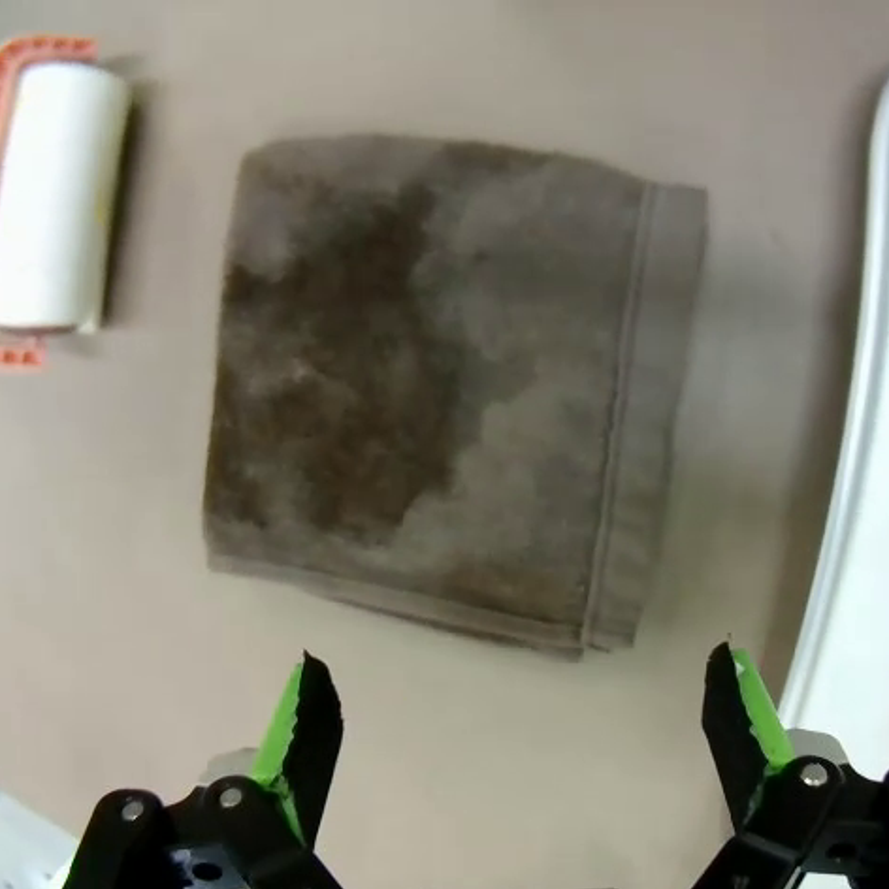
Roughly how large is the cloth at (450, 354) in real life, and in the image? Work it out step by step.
Real size ≈ 16.6 cm
Edge pixels: (413, 616), (480, 143)
Apparent size = √((480 - 413)² + (616 - 143)²) = 478 px
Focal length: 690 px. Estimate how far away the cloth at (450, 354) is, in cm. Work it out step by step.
Depth = focal length × real size / apparent size = 690 × 16.6 / 478 = 24.0 cm
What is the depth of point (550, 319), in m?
0.214
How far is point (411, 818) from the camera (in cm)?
27.9
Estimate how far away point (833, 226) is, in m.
0.199
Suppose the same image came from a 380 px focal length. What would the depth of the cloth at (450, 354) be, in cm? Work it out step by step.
Depth = focal length × real size / apparent size = 380 × 16.6 / 478 = 13.2 cm
